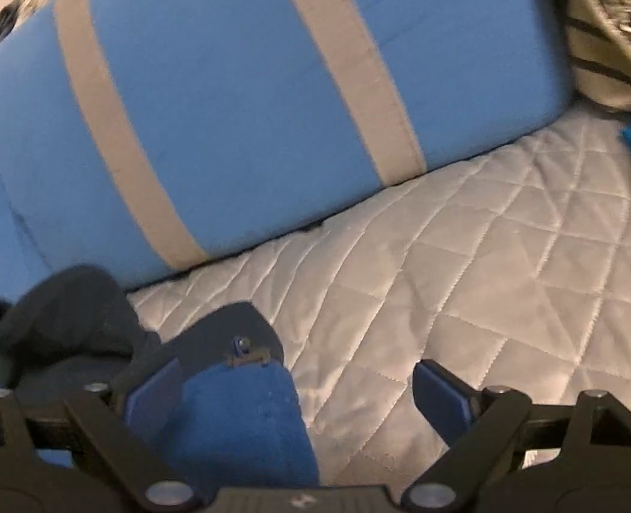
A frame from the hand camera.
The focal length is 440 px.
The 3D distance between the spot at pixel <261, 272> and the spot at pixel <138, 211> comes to 13 cm.
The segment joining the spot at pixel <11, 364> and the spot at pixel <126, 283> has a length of 16 cm.
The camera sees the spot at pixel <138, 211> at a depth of 40 cm.
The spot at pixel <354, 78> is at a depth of 34 cm.
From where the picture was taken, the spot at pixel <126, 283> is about 45 cm away.
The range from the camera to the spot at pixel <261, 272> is 39 cm.
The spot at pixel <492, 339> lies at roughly 24 cm from the camera.
